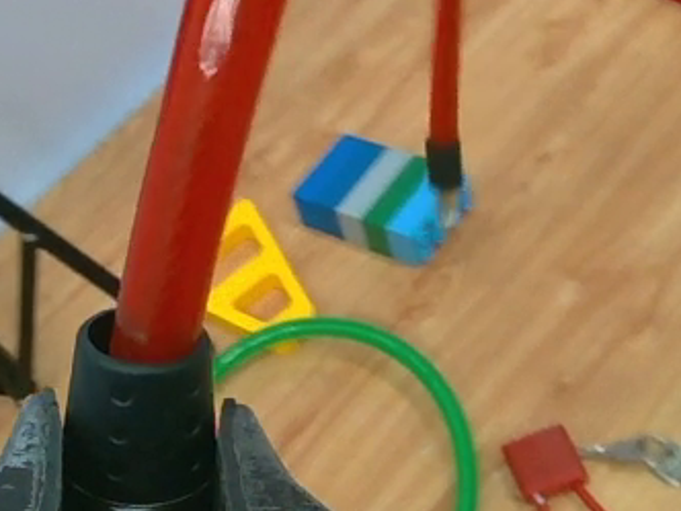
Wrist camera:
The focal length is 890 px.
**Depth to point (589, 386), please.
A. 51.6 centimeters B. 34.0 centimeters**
A

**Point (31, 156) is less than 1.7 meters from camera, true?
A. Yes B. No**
A

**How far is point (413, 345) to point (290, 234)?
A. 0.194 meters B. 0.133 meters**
B

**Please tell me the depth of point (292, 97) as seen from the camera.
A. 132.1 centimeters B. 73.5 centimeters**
B

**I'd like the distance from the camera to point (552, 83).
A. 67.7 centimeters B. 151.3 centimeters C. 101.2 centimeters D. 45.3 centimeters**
A

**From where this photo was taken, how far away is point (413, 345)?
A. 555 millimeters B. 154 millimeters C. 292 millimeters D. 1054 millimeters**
A

